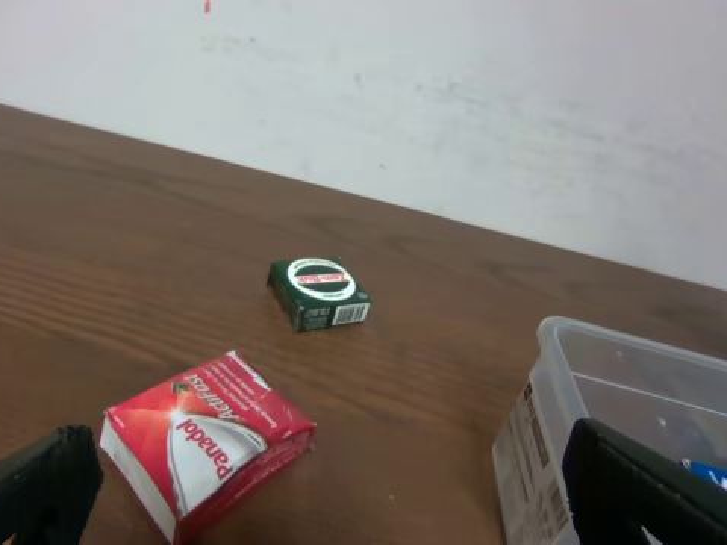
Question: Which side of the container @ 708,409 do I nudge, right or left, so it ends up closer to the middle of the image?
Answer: right

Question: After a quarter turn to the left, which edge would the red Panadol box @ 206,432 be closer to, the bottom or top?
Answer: bottom

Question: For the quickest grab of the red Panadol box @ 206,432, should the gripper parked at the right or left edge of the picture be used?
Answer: left

